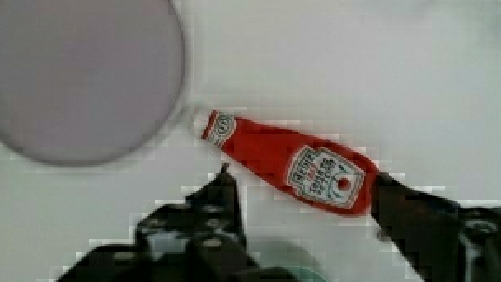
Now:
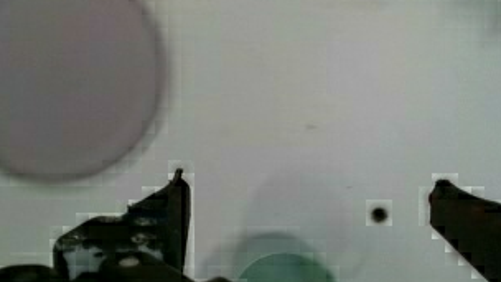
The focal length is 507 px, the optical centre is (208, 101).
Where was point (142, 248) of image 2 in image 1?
on the gripper
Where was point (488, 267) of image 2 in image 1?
on the gripper
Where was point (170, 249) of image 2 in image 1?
on the gripper
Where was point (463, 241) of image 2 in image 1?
on the gripper
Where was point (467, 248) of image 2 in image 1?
on the gripper
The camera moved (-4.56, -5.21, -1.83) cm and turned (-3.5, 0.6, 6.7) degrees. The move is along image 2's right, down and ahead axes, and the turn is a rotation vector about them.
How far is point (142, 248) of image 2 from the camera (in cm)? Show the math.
Same point in image 1: it moves with the camera, so can't triangulate
Depth ≈ 11.0 cm
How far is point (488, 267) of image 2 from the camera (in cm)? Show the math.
Same point in image 1: it moves with the camera, so can't triangulate
Depth ≈ 13.7 cm
